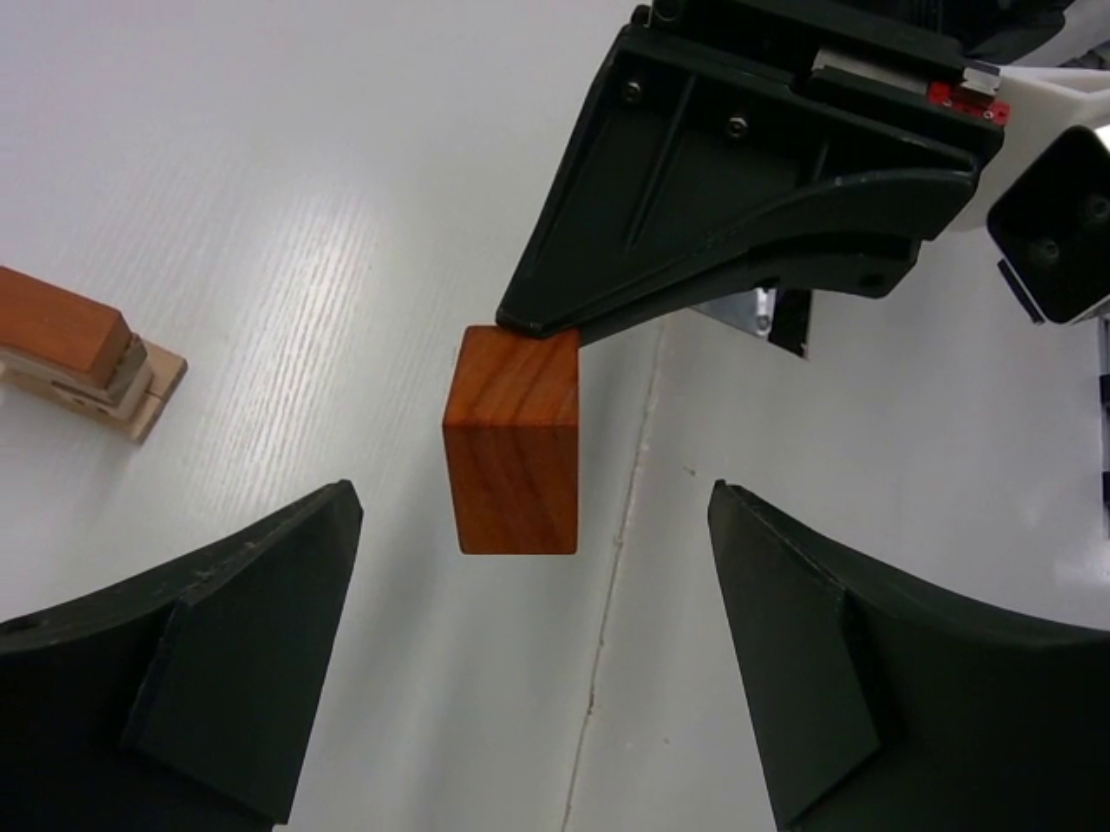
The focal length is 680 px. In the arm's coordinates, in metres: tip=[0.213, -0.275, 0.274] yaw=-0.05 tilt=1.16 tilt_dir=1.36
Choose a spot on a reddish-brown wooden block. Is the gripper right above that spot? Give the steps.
Reddish-brown wooden block: pixel (510, 420)
Spot straight below the gripper: (522, 504)
Offset right in the picture ≈ -0.007 m
Offset up in the picture ≈ 0.017 m
Picture right, in the arm's axes = (cos(yaw), sin(yaw)) = (cos(-0.05), sin(-0.05)) = (0.999, -0.050)
Picture up, in the arm's axes = (-sin(yaw), cos(yaw)) = (0.050, 0.999)
Move = offset right × picture right + offset up × picture up = -0.007 × (0.999, -0.050) + 0.017 × (0.050, 0.999) = (-0.006, 0.017) m
Goal = tip + move = (0.213, -0.275) + (-0.006, 0.017) = (0.207, -0.258) m
Length of the move = √((-0.006)² + 0.017²) = 0.018 m
Lined up (within 0.02 m)? 0.018 < 0.02, so yes
